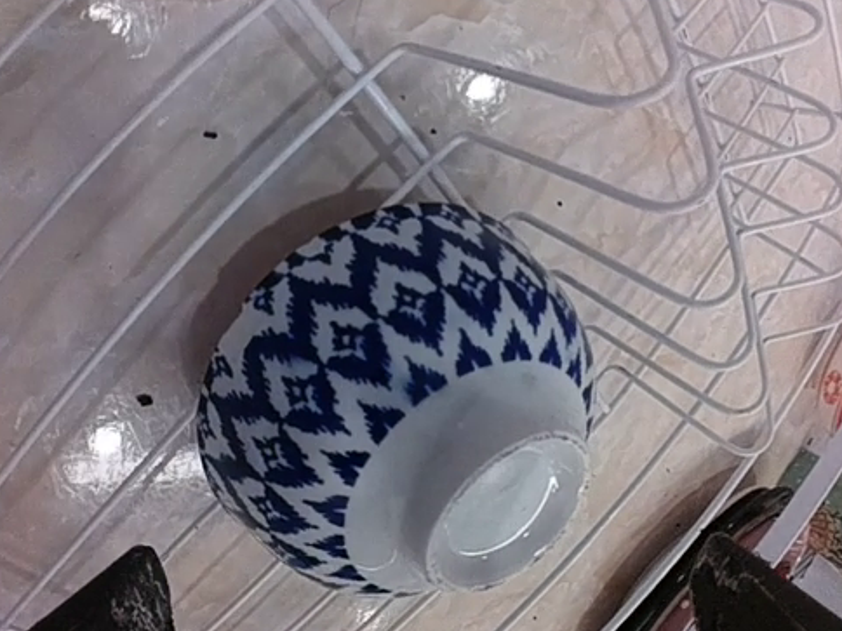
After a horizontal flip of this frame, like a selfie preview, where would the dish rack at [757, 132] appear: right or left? Left
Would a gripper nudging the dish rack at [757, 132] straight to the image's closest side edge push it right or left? Right
